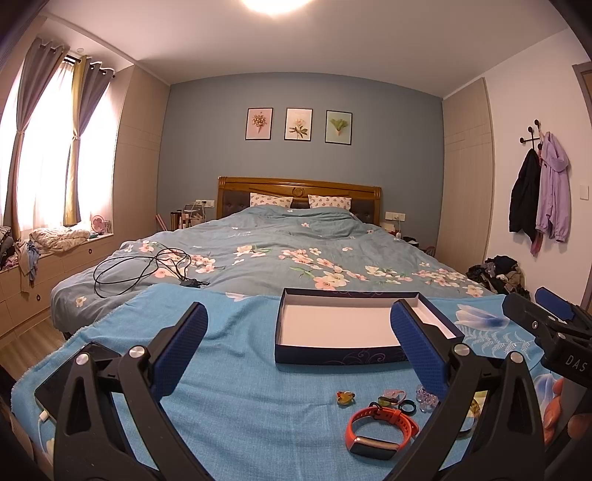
[INFO] farther target (the point at (346, 156), the blue cloth located at (237, 400)): point at (346, 156)
[INFO] farther one between the point at (235, 137) and the point at (362, 60): point at (235, 137)
[INFO] the point at (448, 214) or the point at (300, 228) nearer camera: point at (300, 228)
[INFO] the point at (273, 303)/the point at (420, 200) closer to camera: point at (273, 303)
